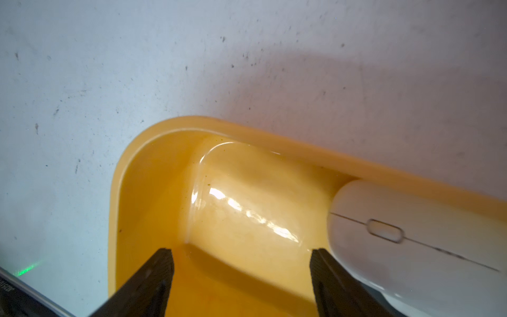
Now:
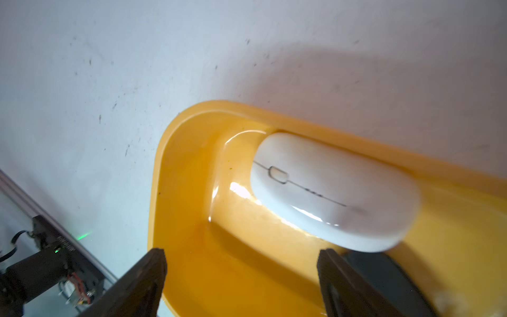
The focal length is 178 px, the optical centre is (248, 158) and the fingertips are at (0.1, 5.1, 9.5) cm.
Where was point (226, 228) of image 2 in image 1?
[207, 251]
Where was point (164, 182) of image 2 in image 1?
[125, 215]
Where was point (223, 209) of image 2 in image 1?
[202, 231]
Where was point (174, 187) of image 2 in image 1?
[141, 215]
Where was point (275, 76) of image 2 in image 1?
[255, 80]
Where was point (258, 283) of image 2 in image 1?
[245, 307]
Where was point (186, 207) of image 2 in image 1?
[158, 235]
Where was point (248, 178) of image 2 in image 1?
[230, 195]
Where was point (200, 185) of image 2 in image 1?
[173, 206]
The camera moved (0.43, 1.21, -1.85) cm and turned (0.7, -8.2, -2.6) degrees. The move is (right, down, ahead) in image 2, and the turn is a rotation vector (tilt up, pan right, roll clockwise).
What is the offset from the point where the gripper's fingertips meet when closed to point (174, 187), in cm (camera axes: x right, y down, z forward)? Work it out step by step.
Same point in image 1: (141, 215)
Lens distortion: small
With the camera's turn undone = (141, 215) rotated by (-0.7, 8.2, 2.6) degrees = (171, 209)
Disparity in y = 209 - 187 = 22 px
Pixels from centre = 209 - 158 = 51 px
Depth = (focal length * move down - pixels from centre * move ahead) / disparity = (178 * 1.21 - 51 * (-1.85)) / 22 = (215.38 - (-94.35)) / 22 = 309.73 / 22 = 14.1 cm
Right of the camera: about -5.8 cm
Down from the camera: about 2.1 cm
Offset = (right, down, depth) - fingertips = (-5.8, 2.1, 14.1) - (0.1, 5.1, 9.5) = (-5.9, -3.0, 4.6) cm
Between the fingers? no
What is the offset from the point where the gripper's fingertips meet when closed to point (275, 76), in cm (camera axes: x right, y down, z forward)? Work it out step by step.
Same point in image 1: (255, 80)
Lens distortion: small
With the camera's turn undone = (255, 80) rotated by (-0.7, 8.2, 2.6) degrees = (284, 82)
Disparity in x = 284 - 275 = 9 px, too small to triangulate
Depth: about 14.4 cm
Right of the camera: about 2.2 cm
Down from the camera: about -6.2 cm
Offset = (right, down, depth) - fingertips = (2.2, -6.2, 14.4) - (0.1, 5.1, 9.5) = (2.1, -11.3, 4.9) cm
Between the fingers? no
